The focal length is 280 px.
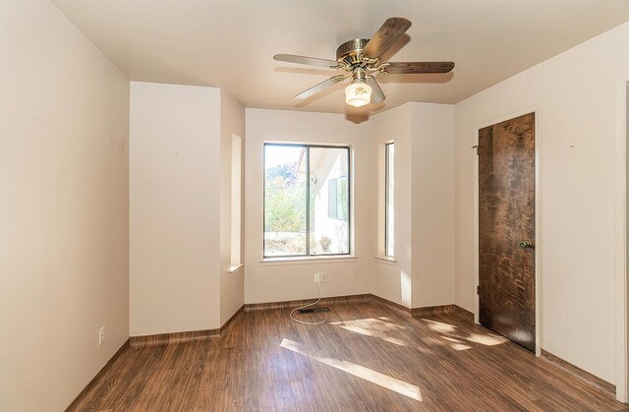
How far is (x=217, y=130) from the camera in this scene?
9.89 feet

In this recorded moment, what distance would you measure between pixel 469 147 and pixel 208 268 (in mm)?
3309

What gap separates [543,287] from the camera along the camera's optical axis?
254cm

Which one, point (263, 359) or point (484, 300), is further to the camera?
point (484, 300)

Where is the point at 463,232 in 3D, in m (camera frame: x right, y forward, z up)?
(1.84, 3.50, -0.33)

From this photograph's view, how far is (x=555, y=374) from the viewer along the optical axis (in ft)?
7.53

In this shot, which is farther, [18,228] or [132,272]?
[132,272]

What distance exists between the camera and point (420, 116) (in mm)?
3545

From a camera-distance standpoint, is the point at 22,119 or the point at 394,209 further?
the point at 394,209

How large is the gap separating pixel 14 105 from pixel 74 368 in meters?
1.70

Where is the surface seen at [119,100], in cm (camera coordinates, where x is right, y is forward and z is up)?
(-180, 261, 97)

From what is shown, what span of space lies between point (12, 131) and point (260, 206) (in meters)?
2.50

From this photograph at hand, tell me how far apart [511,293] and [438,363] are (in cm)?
106

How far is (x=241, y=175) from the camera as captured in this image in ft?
11.8

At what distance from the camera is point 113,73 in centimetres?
250

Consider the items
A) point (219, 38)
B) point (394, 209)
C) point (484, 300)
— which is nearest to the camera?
point (219, 38)

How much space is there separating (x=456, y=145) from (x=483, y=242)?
4.17ft

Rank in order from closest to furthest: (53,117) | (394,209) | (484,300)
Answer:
(53,117) < (484,300) < (394,209)

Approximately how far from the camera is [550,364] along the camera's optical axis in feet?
7.95

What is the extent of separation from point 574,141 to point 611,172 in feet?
1.25

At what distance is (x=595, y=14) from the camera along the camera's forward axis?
6.13ft

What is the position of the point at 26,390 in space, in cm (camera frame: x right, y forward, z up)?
(-153, 151, -98)

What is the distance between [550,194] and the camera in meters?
2.47
